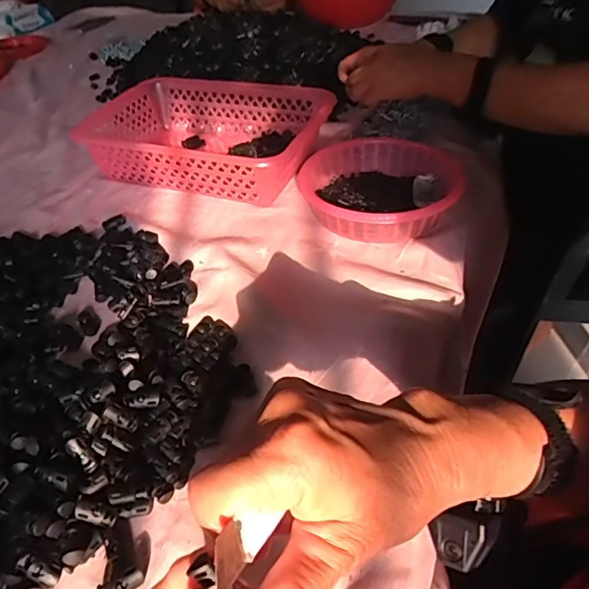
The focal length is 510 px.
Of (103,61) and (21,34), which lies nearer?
(103,61)

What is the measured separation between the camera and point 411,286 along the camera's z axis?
493mm

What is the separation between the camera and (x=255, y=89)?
2.257 feet

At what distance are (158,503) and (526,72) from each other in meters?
0.595

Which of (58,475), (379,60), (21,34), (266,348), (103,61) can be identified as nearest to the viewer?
(58,475)

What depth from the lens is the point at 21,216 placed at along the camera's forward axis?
1.948 ft

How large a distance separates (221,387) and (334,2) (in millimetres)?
1077

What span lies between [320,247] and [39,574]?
376 mm

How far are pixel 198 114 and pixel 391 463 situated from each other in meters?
0.645

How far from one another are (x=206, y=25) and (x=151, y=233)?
47.9 centimetres

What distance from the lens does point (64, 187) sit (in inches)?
25.41

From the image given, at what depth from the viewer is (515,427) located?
0.276m

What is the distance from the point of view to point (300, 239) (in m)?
0.551

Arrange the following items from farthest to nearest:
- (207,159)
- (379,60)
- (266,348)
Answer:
(379,60)
(207,159)
(266,348)

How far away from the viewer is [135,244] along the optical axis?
53.4 cm

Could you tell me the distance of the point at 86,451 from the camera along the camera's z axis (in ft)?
1.139

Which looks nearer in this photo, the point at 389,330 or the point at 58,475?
the point at 58,475

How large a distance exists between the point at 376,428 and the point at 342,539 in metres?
0.050

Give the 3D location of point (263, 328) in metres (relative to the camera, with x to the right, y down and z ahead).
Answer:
(-0.029, 0.030, 0.458)

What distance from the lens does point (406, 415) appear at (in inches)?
10.01

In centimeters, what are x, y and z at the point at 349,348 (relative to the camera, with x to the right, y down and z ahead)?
(4.5, 4.5, 44.6)

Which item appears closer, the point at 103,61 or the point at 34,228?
the point at 34,228

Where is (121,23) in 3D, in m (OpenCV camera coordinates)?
(-0.456, -0.714, 1.291)
